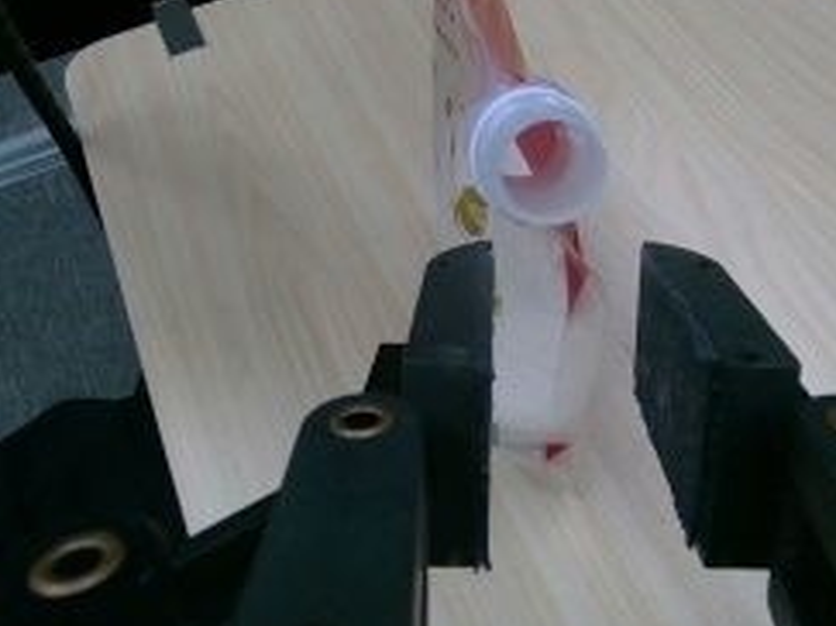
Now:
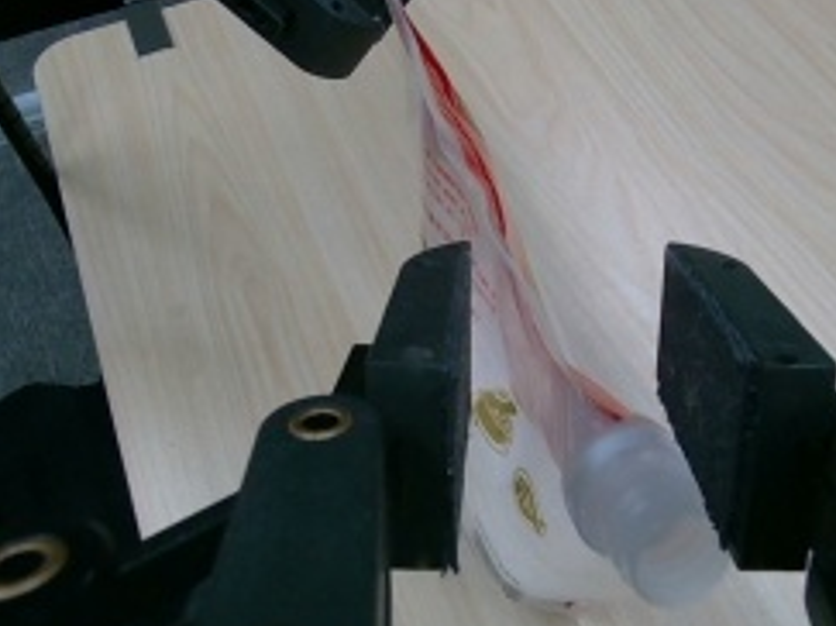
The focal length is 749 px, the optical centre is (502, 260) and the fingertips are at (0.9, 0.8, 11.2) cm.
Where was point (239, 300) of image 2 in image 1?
[285, 299]
